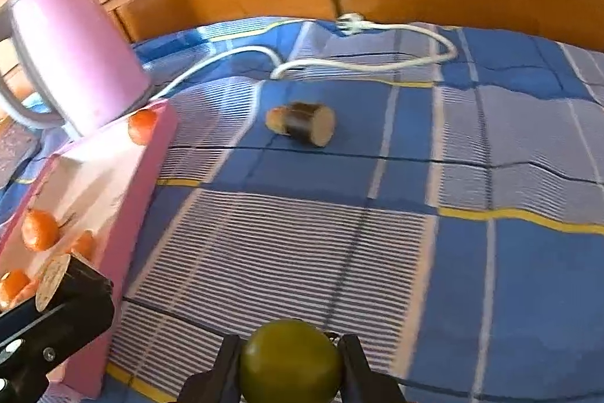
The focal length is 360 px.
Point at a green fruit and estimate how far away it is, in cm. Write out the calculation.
Location: (289, 363)
Edges: (239, 370), (341, 370)
Apparent size = 341 - 239 = 102 px
Actual size ≈ 3.0 cm
Depth = focal length * actual size / apparent size = 360 * 3.0 / 102 = 10.6 cm
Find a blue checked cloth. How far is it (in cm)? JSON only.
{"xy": [530, 224], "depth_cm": 17.6}
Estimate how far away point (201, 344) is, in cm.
18.6
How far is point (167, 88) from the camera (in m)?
0.420
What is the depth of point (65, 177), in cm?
37.1
